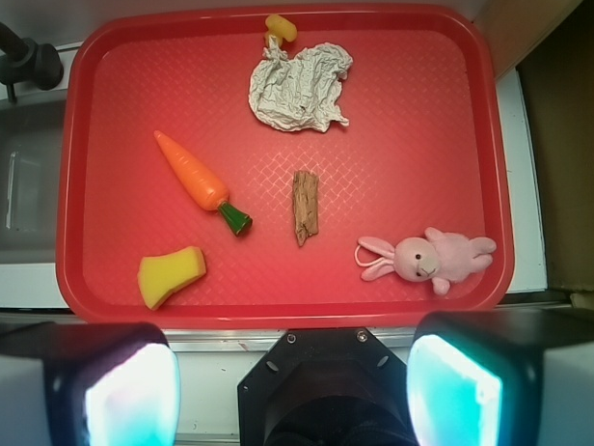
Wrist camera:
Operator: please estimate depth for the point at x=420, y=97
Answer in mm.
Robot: 313 mm
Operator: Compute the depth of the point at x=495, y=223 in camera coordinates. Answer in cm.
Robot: 28.7 cm
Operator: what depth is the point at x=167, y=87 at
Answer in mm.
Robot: 314 mm
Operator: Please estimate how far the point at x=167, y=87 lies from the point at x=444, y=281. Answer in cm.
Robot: 31.8 cm
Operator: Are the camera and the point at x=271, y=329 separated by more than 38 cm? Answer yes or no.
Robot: no
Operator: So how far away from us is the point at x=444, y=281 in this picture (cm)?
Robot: 26.3 cm
